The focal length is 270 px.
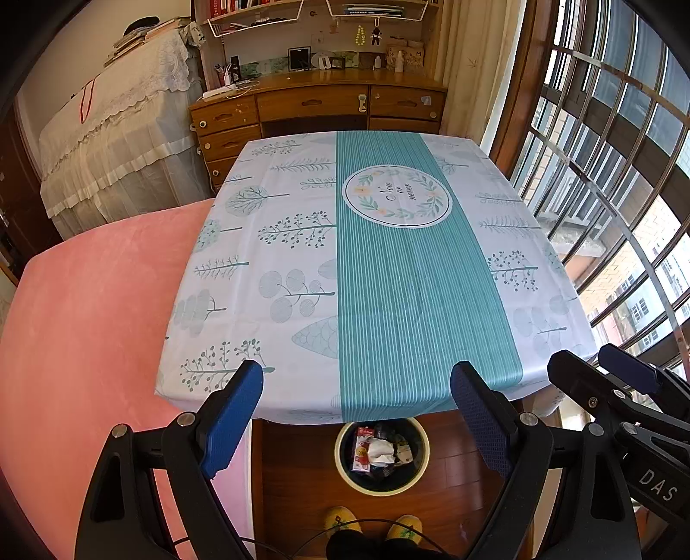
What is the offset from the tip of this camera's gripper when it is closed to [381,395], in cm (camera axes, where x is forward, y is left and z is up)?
(14.3, -2.7, -7.3)

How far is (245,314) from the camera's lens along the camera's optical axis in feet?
1.061

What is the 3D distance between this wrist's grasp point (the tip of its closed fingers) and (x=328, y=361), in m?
0.170

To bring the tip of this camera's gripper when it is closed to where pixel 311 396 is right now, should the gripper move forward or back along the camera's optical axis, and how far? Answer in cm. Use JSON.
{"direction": "forward", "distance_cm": 14.0}

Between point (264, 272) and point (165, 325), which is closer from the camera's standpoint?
point (264, 272)

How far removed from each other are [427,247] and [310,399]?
273 millimetres

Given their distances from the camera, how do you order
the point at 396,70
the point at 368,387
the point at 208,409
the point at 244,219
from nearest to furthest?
1. the point at 208,409
2. the point at 368,387
3. the point at 244,219
4. the point at 396,70

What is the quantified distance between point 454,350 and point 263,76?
1601 mm

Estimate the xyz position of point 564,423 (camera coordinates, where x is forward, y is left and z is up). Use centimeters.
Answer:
(52.2, -60.4, -37.1)

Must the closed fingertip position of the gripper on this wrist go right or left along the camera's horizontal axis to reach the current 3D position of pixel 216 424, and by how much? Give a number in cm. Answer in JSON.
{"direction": "left", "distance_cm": 4.5}

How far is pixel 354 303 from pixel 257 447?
579 mm

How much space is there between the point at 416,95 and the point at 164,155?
1.212 m

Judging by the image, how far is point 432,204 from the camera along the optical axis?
449mm

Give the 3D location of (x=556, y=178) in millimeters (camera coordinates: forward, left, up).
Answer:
(653, -689, 404)

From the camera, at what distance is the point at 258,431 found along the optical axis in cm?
65.5

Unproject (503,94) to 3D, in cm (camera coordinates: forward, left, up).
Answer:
(59.7, -50.1, 68.5)

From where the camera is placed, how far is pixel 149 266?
1.751 feet

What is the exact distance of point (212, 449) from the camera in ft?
0.208

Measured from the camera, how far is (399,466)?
66.5 centimetres

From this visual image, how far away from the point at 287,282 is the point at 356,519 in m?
0.826

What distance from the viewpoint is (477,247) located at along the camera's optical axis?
15.53 inches

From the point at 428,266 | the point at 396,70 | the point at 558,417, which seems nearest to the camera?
the point at 428,266

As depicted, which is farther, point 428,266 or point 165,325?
point 165,325

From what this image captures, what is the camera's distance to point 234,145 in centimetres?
104.5

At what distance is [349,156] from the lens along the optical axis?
543mm

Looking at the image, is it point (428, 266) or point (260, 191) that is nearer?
point (428, 266)

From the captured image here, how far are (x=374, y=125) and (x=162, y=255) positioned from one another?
1.011 metres
